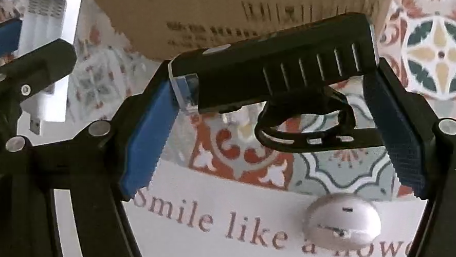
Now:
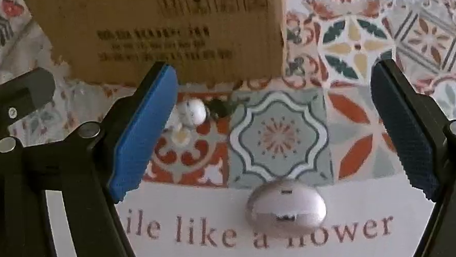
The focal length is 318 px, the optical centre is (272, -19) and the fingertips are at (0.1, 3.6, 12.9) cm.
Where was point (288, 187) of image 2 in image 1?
[349, 205]
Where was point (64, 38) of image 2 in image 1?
[127, 21]
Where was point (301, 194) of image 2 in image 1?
[361, 213]
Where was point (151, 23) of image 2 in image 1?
[231, 24]
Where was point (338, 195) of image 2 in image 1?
[392, 212]
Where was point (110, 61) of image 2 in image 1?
[178, 46]
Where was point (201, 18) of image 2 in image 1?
[291, 26]
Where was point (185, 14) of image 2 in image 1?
[273, 21]
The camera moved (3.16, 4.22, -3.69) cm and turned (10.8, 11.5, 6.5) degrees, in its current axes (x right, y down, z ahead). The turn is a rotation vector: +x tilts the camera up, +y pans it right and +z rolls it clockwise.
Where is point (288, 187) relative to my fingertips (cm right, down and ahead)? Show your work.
Same point in image 1: (349, 205)
Lens distortion: too large to triangulate
Depth ≈ 20.6 cm
Right of the camera ≈ 1.2 cm
Down from the camera ≈ 15.8 cm
Offset = (right, down, depth) − fingertips = (1.2, 15.8, 20.6) − (0.1, 3.6, 12.9) = (1.1, 12.2, 7.7) cm
Would closing now pinch that exact spot? no
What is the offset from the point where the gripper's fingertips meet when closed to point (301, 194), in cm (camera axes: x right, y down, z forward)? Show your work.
Same point in image 1: (361, 213)
Lens distortion: too large to triangulate
Depth ≈ 20.0 cm
Right of the camera ≈ 2.2 cm
Down from the camera ≈ 16.1 cm
Offset = (right, down, depth) − fingertips = (2.2, 16.1, 20.0) − (0.1, 3.6, 12.9) = (2.1, 12.5, 7.1) cm
Would closing now pinch that exact spot? no
